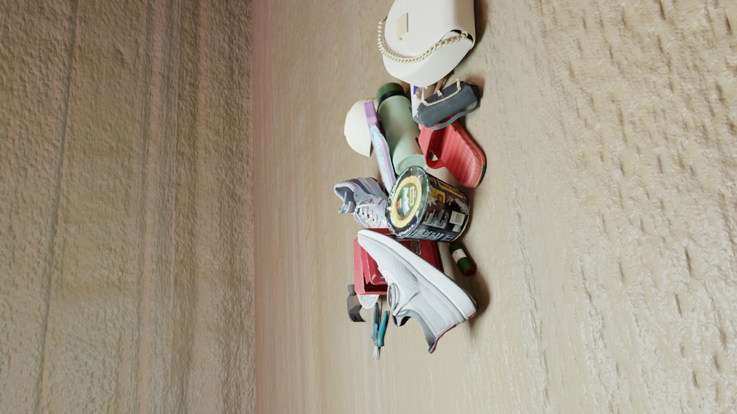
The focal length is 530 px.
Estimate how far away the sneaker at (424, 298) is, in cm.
96.1
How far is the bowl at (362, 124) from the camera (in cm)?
131.7
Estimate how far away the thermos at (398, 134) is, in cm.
117.2
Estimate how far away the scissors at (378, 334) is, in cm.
131.2
